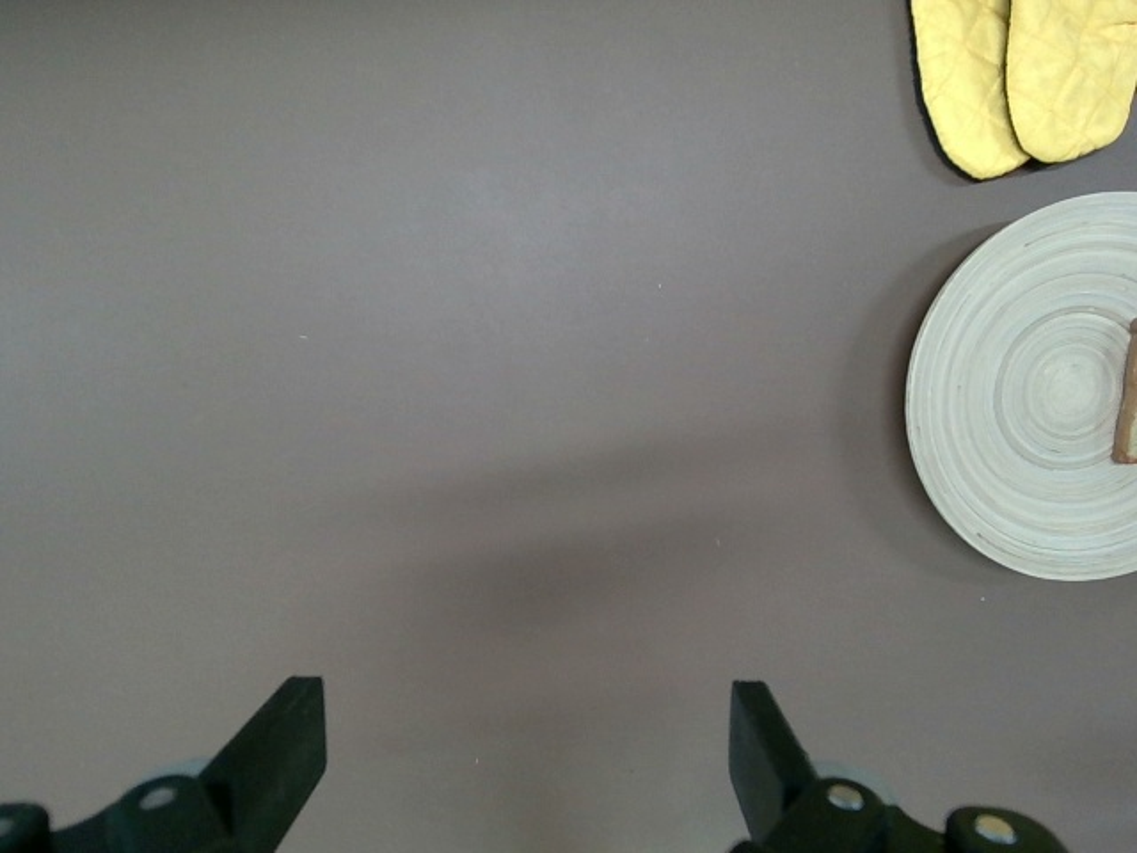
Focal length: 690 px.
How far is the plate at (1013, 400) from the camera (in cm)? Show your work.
Physical size ≈ 27.6 cm
Edges: (1021, 219), (1021, 571)
Apparent size = 571 − 219 = 352 px
Depth = focal length × physical size ÷ apparent size = 690 × 27.6 ÷ 352 = 54.1 cm
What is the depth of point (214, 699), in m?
0.58
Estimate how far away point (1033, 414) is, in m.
0.55
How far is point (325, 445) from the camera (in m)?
0.55
